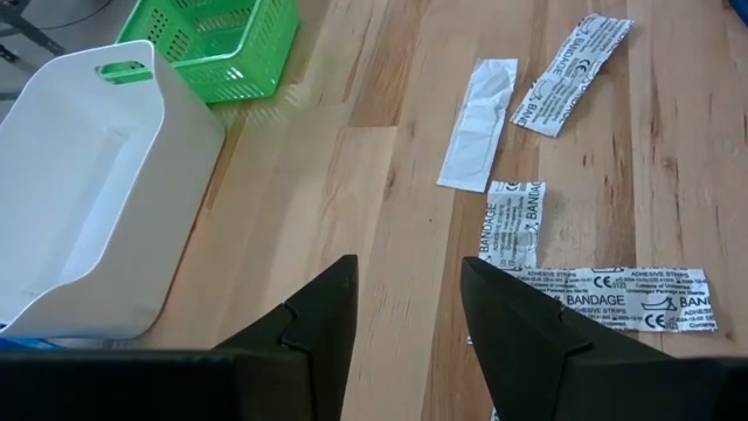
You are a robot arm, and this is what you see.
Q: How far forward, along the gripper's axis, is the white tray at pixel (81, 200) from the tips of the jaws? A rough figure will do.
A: roughly 21 cm
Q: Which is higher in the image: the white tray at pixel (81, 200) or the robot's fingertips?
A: the white tray at pixel (81, 200)
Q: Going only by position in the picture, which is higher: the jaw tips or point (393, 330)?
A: the jaw tips
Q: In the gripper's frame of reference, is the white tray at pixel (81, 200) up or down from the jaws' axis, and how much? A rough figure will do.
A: down 4 cm
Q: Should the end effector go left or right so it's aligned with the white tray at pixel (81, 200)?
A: left
